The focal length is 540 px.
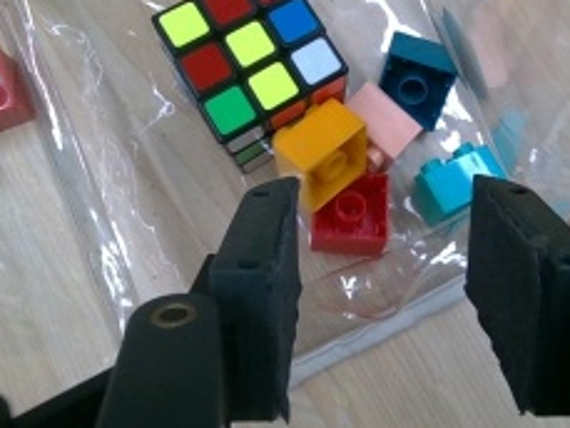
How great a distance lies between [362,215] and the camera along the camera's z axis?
22.6 centimetres

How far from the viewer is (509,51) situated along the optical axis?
0.858 feet

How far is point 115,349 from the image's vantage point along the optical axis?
242 millimetres

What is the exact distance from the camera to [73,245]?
0.248m

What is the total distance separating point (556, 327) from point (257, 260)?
3.9 cm

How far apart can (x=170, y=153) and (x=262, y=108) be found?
72 mm

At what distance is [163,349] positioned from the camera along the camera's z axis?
0.063m

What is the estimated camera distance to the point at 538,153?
0.832 feet

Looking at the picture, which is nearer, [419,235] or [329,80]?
[329,80]

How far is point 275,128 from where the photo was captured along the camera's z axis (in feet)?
0.691

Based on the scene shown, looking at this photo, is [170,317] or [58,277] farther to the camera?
[58,277]

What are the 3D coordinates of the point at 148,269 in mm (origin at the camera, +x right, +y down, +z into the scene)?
(-59, 24, 246)

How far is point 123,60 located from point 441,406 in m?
0.215

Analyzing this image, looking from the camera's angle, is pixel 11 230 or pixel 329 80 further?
pixel 11 230

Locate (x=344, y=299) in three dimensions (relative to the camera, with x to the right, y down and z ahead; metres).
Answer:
(0.027, 0.038, 0.243)

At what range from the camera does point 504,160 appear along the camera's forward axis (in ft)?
0.832

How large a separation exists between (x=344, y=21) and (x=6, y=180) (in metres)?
0.173

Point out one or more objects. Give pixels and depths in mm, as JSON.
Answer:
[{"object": "puzzle cube", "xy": [252, 60], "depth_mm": 199}]
